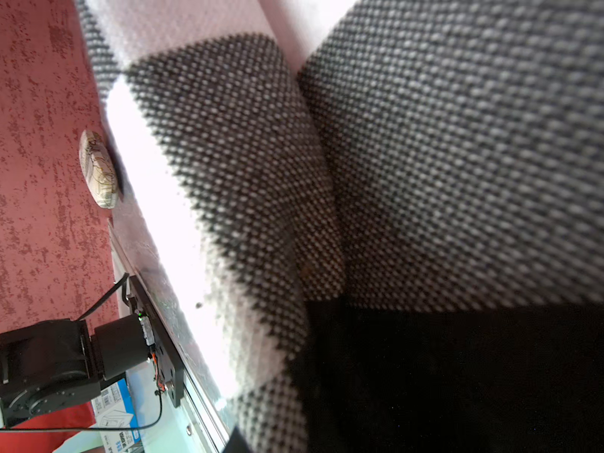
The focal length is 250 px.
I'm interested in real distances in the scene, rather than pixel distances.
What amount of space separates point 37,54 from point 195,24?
0.58 meters

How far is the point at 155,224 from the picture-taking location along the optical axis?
0.201 feet

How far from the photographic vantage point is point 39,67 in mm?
396

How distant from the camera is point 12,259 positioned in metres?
0.44

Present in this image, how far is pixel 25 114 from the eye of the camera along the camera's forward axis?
0.40 meters

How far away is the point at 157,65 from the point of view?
57 mm

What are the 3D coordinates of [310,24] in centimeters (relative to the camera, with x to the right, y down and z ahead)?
(0.2, -5.2, 7.0)

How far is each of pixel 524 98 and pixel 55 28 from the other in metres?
0.65

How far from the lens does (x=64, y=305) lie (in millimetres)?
523

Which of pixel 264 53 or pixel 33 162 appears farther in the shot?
pixel 33 162

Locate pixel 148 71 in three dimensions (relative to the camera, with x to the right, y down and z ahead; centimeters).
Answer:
(-3.7, -3.4, 5.7)

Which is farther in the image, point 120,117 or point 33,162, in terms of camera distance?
point 33,162

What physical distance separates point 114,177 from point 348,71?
1.392 feet

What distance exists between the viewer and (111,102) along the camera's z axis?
0.06 meters

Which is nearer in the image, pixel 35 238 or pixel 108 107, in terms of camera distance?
pixel 108 107

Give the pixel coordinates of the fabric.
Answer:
[432,176]

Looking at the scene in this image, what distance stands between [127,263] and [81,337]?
19.6 cm

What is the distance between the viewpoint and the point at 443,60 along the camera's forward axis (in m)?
0.05
